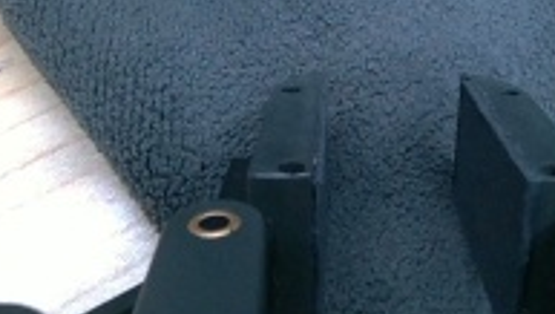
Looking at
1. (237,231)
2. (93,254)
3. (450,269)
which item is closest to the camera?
(237,231)

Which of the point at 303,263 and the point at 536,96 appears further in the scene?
the point at 536,96

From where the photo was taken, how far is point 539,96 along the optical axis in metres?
0.10

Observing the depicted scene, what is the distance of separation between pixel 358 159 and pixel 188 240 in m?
0.04

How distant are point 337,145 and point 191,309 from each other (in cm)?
4.6

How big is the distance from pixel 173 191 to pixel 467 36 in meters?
0.06

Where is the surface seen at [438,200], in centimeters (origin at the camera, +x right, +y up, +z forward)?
(2.5, -0.7, 9.5)

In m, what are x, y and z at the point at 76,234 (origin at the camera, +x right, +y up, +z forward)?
(-0.034, -0.013, 0.112)

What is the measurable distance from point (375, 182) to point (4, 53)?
0.251ft

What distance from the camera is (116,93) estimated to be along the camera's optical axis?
0.10m

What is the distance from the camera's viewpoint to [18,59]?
12.2 cm

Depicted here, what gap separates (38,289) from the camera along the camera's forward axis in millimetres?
108

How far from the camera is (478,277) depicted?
0.09 meters

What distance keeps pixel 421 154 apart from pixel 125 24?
0.174 ft

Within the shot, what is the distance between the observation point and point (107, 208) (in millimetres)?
110

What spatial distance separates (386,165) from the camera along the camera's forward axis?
97 mm

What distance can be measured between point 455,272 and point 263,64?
44 millimetres

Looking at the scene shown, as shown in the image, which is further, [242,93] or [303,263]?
[242,93]

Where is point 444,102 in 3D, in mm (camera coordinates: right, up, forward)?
(28, 9, 102)

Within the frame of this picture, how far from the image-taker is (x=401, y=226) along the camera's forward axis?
9.3cm

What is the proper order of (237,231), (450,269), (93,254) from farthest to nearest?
(93,254) > (450,269) > (237,231)

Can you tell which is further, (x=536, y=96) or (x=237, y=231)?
(x=536, y=96)

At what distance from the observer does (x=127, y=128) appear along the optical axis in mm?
98
